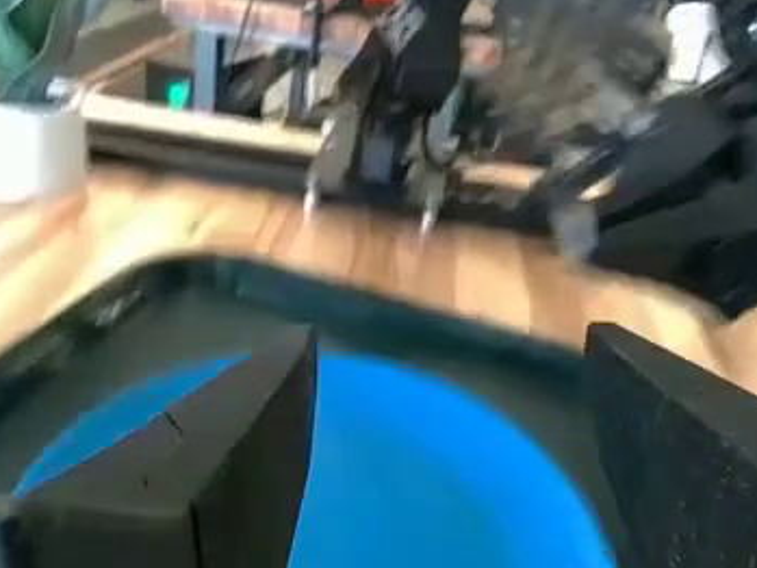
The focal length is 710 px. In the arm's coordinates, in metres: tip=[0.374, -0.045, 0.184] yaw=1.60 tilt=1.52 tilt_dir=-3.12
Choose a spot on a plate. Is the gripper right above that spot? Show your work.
Plate: at (434, 469)
Spot straight below the gripper: below the image
Error right in the image ≈ 0.038 m
Error up in the image ≈ 0.189 m
Image right, in the arm's axes = (cos(yaw), sin(yaw)) = (cos(1.60), sin(1.60)) = (-0.029, 1.000)
Image up, in the arm's axes = (-sin(yaw), cos(yaw)) = (-1.000, -0.029)
Move = error right · image right + error up · image up = 0.038 · (-0.029, 1.000) + 0.189 · (-1.000, -0.029) = (-0.190, 0.033) m
Target = tip + move = (0.374, -0.045) + (-0.190, 0.033) = (0.184, -0.012) m
Distance to move = √((-0.190)² + 0.033²) = 0.193 m
Lined up (within 0.02 m)? 0.193 ≥ 0.02, so no
